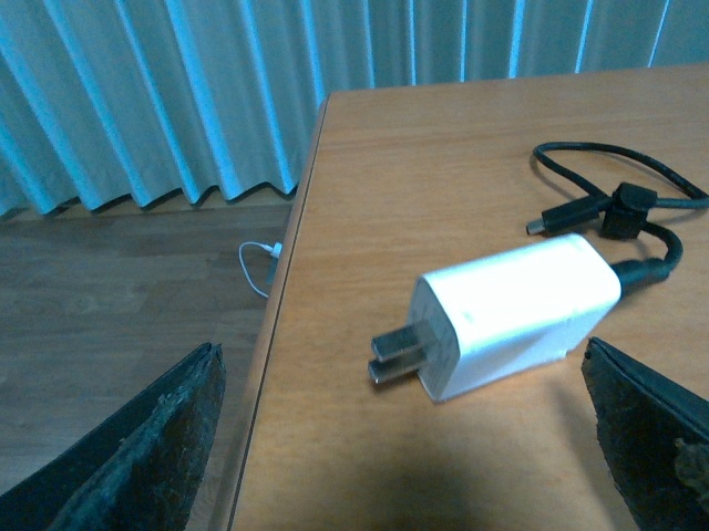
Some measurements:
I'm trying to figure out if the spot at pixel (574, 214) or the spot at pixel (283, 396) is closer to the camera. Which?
the spot at pixel (283, 396)
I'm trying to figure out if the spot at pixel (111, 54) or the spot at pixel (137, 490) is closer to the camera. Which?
the spot at pixel (137, 490)
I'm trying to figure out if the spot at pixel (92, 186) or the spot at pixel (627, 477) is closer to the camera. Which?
the spot at pixel (627, 477)
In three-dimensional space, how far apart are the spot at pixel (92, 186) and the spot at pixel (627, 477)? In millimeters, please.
1536 millimeters
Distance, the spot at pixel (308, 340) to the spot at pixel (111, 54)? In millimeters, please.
1231 millimeters
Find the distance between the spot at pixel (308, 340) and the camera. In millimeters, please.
152 millimeters
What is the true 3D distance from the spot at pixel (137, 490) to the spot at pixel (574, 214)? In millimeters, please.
181 millimeters
